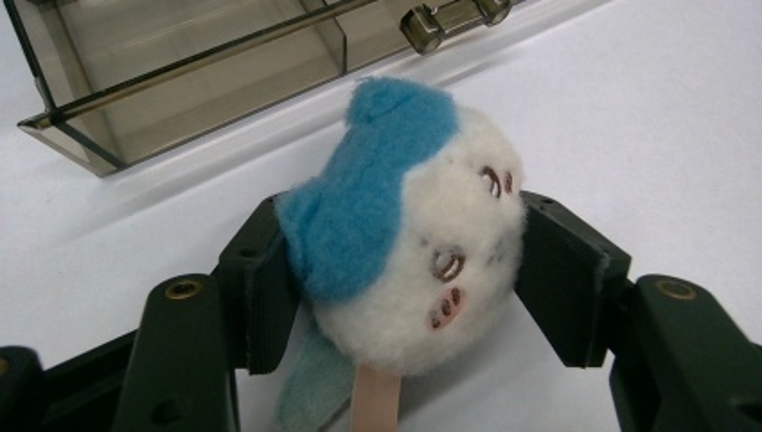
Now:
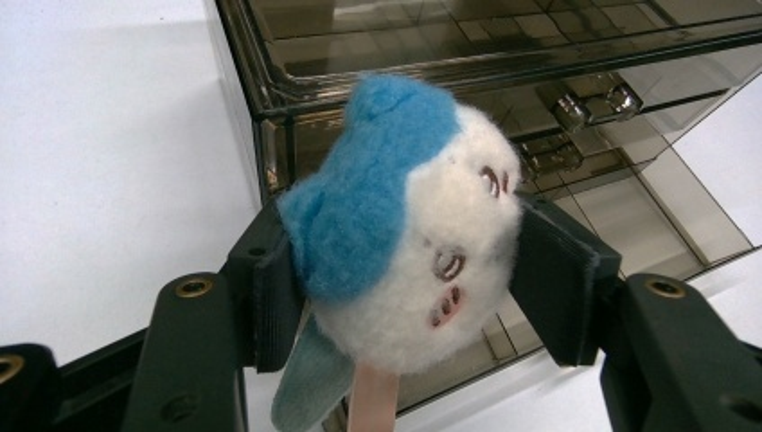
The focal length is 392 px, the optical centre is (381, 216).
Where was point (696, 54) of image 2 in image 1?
out of view
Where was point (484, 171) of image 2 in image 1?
moved
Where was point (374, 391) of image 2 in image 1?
moved
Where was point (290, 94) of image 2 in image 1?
out of view
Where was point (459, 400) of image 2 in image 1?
[288, 124]
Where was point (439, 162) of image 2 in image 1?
moved
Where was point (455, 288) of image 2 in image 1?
on the gripper
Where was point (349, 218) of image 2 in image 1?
moved
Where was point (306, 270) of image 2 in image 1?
on the gripper
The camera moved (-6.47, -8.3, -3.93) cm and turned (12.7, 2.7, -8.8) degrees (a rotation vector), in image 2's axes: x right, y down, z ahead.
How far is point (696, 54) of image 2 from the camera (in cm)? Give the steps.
Match in image 1: out of view, so can't triangulate
Depth ≈ 14.1 cm
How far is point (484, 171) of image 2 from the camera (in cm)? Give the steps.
Match in image 1: it moved, so can't triangulate
Depth ≈ 7.7 cm
